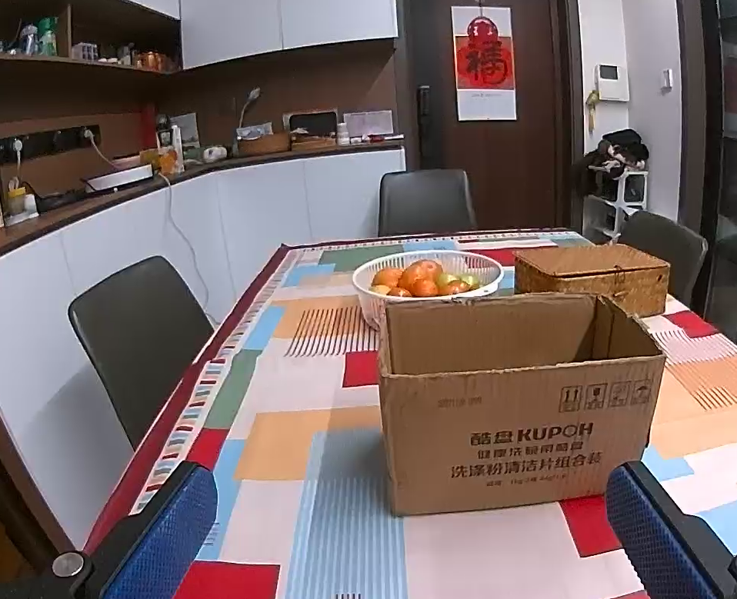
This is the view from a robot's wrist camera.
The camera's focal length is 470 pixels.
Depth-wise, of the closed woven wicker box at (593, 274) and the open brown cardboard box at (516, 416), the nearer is the open brown cardboard box.
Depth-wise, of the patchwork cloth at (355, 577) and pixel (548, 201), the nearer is the patchwork cloth at (355, 577).
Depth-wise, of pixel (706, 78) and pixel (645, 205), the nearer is pixel (706, 78).
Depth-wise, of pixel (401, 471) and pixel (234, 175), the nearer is pixel (401, 471).
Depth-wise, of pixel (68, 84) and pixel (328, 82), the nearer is pixel (68, 84).
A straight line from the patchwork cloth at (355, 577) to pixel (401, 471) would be 0.10 m long.
